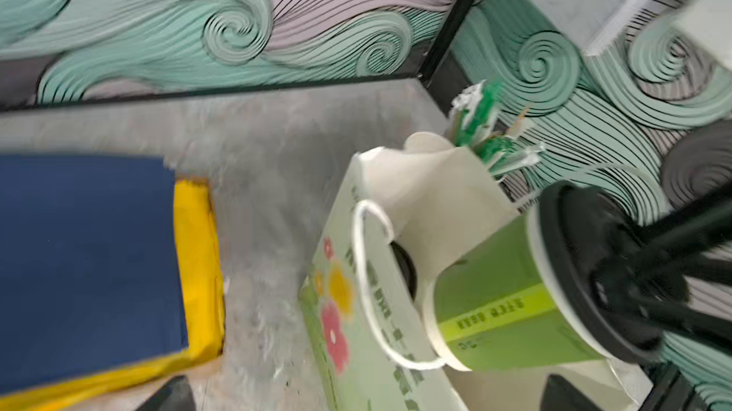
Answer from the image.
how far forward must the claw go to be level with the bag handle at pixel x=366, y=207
17.1 cm ahead.
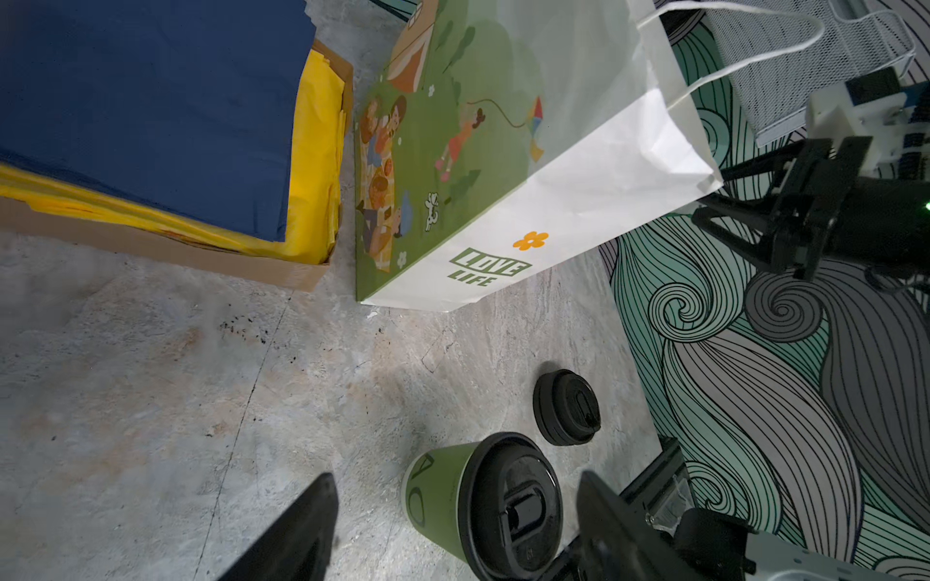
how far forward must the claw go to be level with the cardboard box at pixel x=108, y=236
13.1 cm ahead.
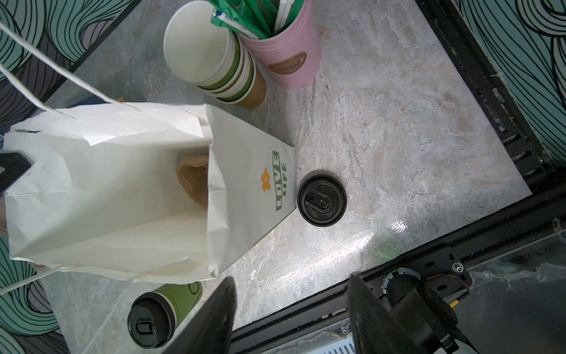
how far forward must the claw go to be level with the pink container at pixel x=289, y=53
24.4 cm ahead.
